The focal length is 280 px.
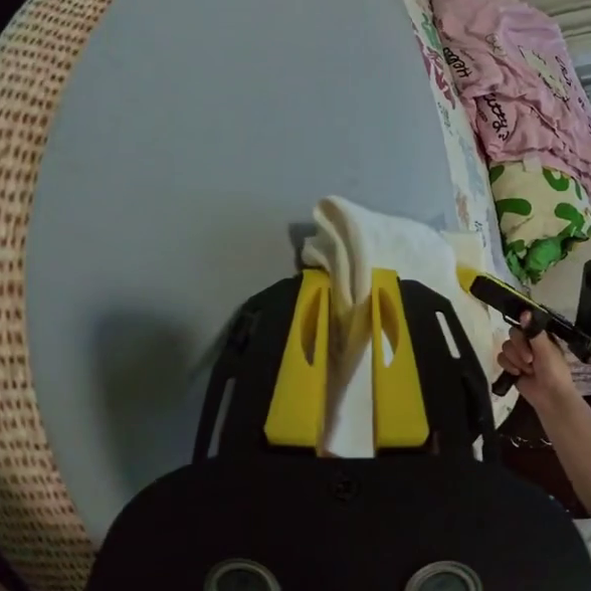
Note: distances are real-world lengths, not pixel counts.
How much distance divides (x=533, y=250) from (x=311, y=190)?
1.23m

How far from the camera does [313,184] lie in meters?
0.23

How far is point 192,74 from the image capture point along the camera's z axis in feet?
0.52

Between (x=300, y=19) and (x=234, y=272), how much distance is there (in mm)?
294

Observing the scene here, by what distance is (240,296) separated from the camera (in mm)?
183

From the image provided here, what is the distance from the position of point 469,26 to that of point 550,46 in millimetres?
586

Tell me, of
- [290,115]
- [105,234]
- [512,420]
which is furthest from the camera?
[512,420]

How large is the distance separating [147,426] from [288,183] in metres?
0.19

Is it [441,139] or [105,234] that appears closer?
[105,234]

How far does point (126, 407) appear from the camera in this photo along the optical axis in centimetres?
13.6

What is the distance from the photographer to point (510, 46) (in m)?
0.60

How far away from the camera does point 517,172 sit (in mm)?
740

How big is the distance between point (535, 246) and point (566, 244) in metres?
0.45

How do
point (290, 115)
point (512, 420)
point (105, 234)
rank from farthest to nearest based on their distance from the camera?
point (512, 420)
point (290, 115)
point (105, 234)

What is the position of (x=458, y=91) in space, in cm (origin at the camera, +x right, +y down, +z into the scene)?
(51.9, -67.7, 66.8)

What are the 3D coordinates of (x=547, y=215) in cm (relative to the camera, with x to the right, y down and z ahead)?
(89.4, -27.2, 71.2)

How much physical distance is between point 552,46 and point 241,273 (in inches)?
71.34

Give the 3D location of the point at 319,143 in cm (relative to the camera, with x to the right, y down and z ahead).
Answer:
(1.8, -13.8, 23.3)

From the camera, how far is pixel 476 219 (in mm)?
593

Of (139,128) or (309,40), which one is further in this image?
(309,40)

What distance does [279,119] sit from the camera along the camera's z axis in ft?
0.68

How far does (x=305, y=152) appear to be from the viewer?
222 millimetres

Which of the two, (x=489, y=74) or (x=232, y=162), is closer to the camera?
(x=232, y=162)
